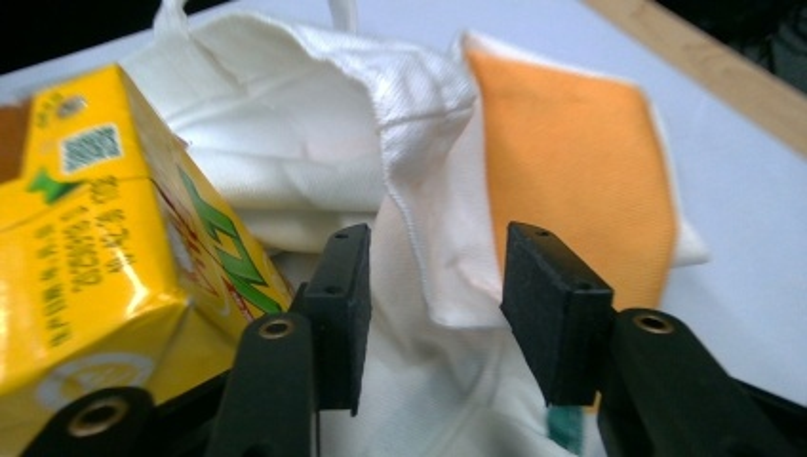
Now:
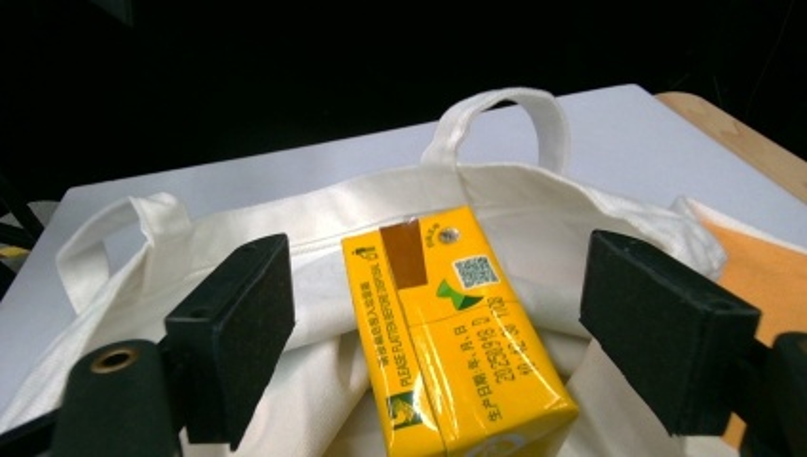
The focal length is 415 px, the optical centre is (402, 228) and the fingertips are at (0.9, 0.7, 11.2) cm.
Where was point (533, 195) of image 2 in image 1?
[282, 52]
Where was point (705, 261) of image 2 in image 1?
[428, 100]
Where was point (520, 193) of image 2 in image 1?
[268, 53]
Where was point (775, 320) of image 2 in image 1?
[552, 153]
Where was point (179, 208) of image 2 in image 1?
out of view
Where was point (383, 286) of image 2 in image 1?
out of view
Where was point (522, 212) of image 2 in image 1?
[291, 80]
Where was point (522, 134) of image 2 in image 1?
out of view
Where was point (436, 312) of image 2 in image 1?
[20, 213]
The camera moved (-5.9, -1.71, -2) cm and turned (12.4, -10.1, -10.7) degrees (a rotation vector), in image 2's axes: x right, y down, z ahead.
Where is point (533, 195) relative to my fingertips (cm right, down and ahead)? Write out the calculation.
Same point in image 1: (282, 52)
Lens distortion: small
Without the rotation = (282, 52) rotated by (-12.4, 10.1, 10.7) degrees = (387, 143)
Parallax in x = 387 − 533 = -146 px
Pixels from centre = 387 − 402 = -15 px
Depth = (focal length × move right − pixels from centre × move ahead) / parallax = (415 × (-5.9) − (-15) × (-2)) / (-146) = (-2448.5 − 30) / (-146) = -2478.5 / (-146) = 17.0 cm
Right of the camera = (x − centre x) × depth / focal length = (533 − 402) × 17.0 / 415 = 5.4 cm
Down from the camera = (y − centre y) × depth / focal length = (195 − 228) × 17.0 / 415 = -1.4 cm
From the fingertips = (right, down, depth) − fingertips = (5.4, -1.4, 17.0) − (0.9, 0.7, 11.2) = (4.5, -2.1, 5.8) cm
If I closed now, would that point be between the fingertips? no
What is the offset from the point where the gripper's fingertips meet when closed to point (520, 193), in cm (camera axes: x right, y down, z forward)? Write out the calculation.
Same point in image 1: (268, 53)
Lens distortion: small
Without the rotation = (268, 53) rotated by (-12.4, 10.1, 10.7) degrees = (374, 142)
Parallax in x = 374 − 520 = -146 px
Pixels from centre = 374 − 402 = -28 px
Depth = (focal length × move right − pixels from centre × move ahead) / parallax = (415 × (-5.9) − (-28) × (-2)) / (-146) = (-2448.5 − 56) / (-146) = -2504.5 / (-146) = 17.2 cm
Right of the camera = (x − centre x) × depth / focal length = (520 − 402) × 17.2 / 415 = 4.9 cm
Down from the camera = (y − centre y) × depth / focal length = (193 − 228) × 17.2 / 415 = -1.5 cm
From the fingertips = (right, down, depth) − fingertips = (4.9, -1.5, 17.2) − (0.9, 0.7, 11.2) = (4.0, -2.2, 6.0) cm
If I closed now, would that point be between the fingertips? no
